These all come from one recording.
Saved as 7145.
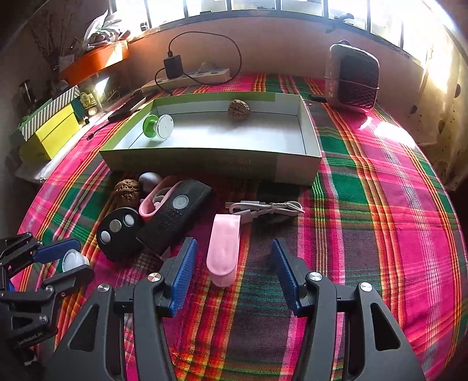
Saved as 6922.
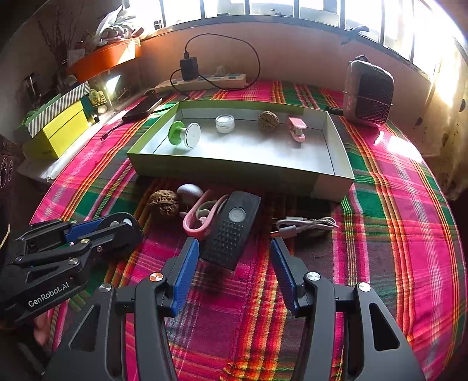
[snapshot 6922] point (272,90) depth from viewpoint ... 0.384 m.
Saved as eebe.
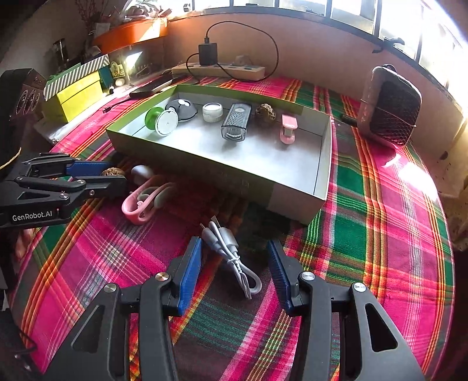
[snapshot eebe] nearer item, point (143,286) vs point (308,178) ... Point (143,286).
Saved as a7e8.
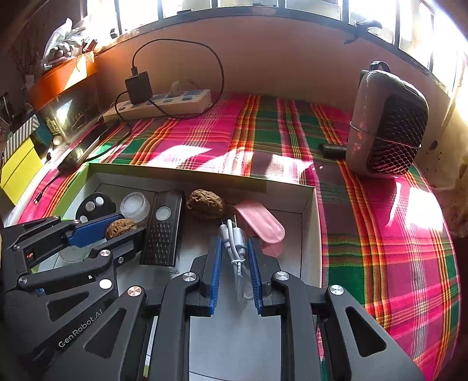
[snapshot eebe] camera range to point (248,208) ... 0.146 m.
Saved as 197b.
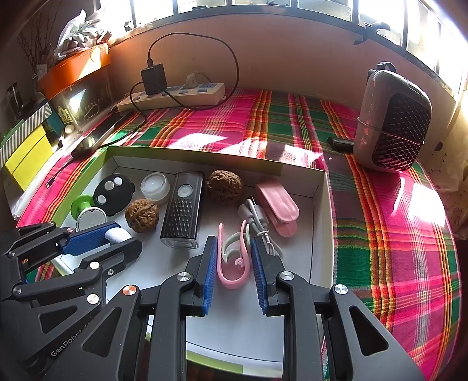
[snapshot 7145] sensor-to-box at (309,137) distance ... 0.170 m.
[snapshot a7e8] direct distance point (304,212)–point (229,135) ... 0.154 m.
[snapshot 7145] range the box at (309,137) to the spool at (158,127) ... 0.181 m.
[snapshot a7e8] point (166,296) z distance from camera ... 0.064 m.
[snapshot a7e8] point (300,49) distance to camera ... 0.256 m.
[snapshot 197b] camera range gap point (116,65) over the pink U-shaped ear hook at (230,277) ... 0.238 m.
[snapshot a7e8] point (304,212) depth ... 0.141 m.
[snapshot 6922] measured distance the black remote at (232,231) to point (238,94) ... 0.340 m.
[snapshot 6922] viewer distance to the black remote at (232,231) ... 0.129 m.
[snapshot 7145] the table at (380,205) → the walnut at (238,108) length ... 0.207 m.
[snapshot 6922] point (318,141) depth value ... 0.229 m.
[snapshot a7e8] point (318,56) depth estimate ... 0.256 m.
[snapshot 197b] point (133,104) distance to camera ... 0.321 m.
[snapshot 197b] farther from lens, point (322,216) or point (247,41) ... Point (247,41).
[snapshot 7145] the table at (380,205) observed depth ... 0.136 m.
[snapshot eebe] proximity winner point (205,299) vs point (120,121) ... Point (205,299).
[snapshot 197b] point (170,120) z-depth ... 0.272 m.
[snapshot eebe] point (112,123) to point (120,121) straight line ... 0.108 m.
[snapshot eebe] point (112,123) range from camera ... 0.250 m.
